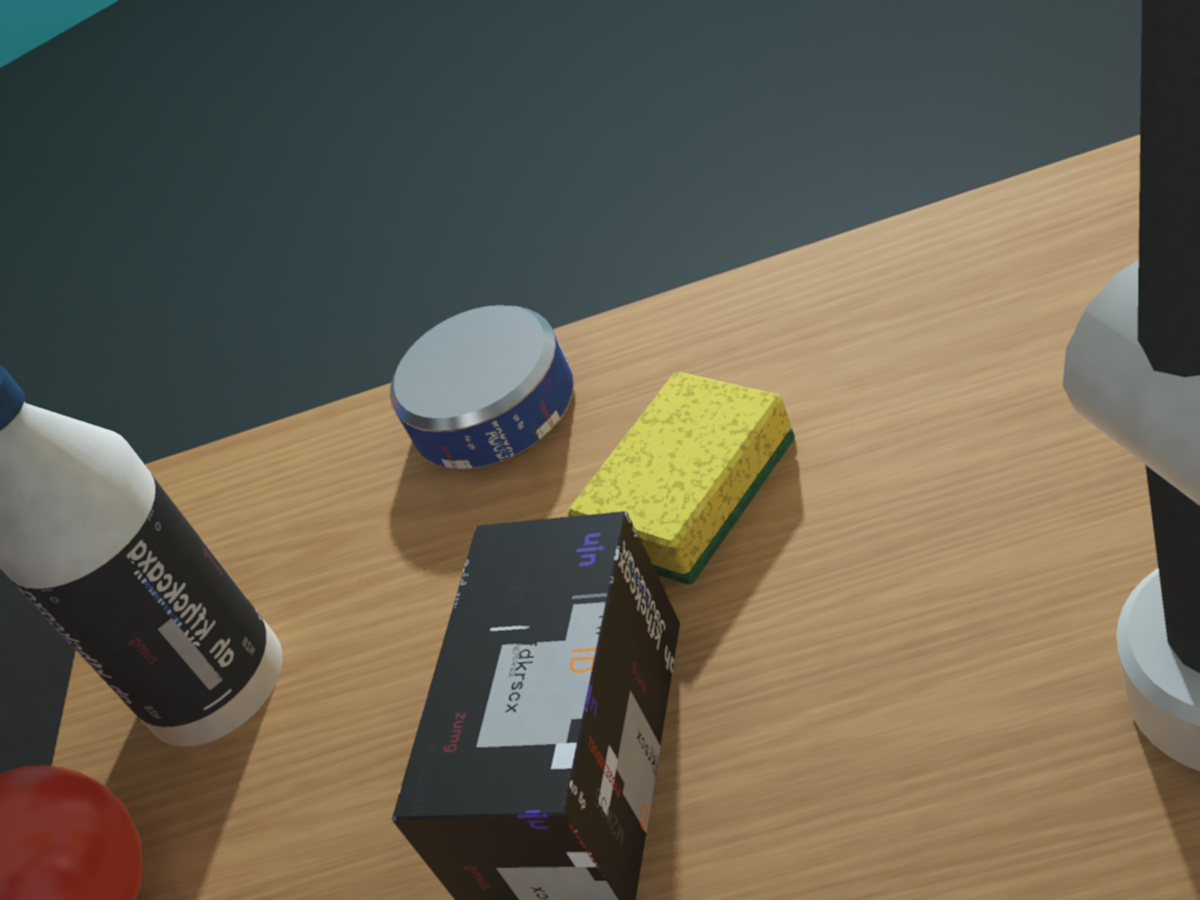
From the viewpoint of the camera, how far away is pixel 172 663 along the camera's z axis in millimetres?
621

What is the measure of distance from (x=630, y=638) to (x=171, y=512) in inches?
7.77

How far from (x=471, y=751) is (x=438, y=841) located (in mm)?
32

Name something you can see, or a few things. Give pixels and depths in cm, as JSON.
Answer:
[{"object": "can", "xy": [482, 387], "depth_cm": 70.5}]

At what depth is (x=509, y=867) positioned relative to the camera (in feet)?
1.685

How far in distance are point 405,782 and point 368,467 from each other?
0.866 feet

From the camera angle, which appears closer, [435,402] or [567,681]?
[567,681]

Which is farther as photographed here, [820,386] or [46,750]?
[46,750]

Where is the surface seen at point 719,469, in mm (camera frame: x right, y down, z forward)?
(49, 8, 628)

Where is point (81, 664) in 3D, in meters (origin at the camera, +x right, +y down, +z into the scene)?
(-0.245, 0.101, 0.717)

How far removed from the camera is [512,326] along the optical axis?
2.397 ft

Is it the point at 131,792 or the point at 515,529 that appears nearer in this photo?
the point at 515,529

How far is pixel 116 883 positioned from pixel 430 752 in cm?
14.7

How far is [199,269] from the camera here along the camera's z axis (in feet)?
8.021

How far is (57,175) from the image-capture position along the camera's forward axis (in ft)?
9.393

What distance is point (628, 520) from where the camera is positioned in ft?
1.861

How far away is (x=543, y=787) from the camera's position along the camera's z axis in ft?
1.609

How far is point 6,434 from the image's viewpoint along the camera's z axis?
0.559 m
